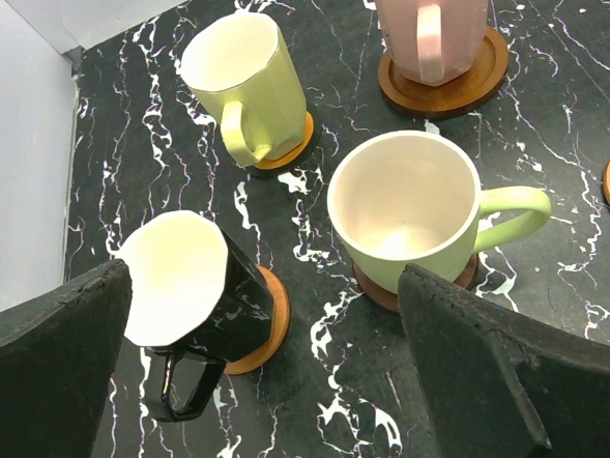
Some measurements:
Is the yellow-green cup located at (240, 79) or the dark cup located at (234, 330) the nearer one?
The dark cup
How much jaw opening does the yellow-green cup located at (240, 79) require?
77 mm
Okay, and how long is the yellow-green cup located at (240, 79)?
122 mm
